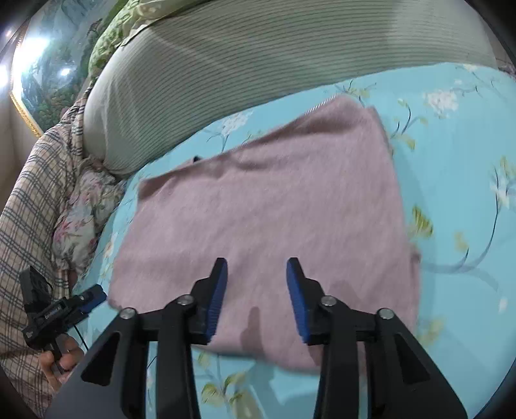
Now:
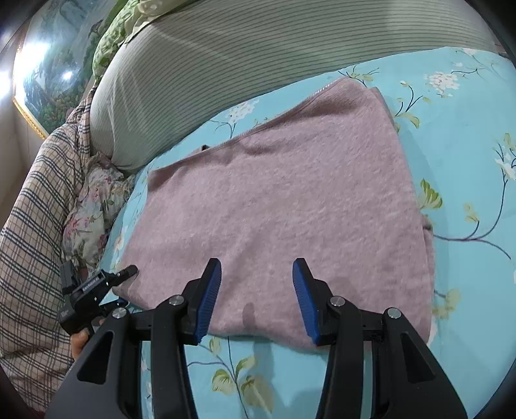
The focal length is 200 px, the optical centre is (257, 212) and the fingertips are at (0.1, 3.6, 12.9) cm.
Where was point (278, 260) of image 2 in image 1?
[267, 285]
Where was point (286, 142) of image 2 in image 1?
[279, 160]
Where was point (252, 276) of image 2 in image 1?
[241, 298]
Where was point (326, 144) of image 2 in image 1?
[319, 165]
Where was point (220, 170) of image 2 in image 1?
[211, 184]
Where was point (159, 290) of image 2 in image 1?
[147, 304]
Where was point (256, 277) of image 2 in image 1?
[245, 301]
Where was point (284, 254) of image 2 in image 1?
[273, 279]
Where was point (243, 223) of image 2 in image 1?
[232, 243]
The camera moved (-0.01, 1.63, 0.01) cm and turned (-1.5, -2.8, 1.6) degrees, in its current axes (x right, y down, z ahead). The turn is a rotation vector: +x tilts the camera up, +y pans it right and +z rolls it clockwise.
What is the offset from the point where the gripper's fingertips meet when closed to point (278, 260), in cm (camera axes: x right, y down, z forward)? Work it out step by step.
In image 1: (267, 285)
Lens distortion: too large to triangulate
Estimated depth ≈ 17.2 cm
Right of the camera ≈ 1.9 cm
Down from the camera ≈ 4.3 cm
Offset = (right, down, depth) - fingertips = (1.9, 4.3, 17.2) - (0.1, 3.6, 12.9) = (1.8, 0.7, 4.3) cm
If I closed now, would that point be between the fingertips? no
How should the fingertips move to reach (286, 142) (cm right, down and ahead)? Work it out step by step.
In image 1: (279, 160)
Lens distortion: too large to triangulate
Estimated depth ≈ 24.6 cm
Right of the camera ≈ 3.9 cm
Down from the camera ≈ -9.0 cm
Offset = (right, down, depth) - fingertips = (3.9, -9.0, 24.6) - (0.1, 3.6, 12.9) = (3.8, -12.6, 11.7) cm
If I closed now, would that point be between the fingertips? no
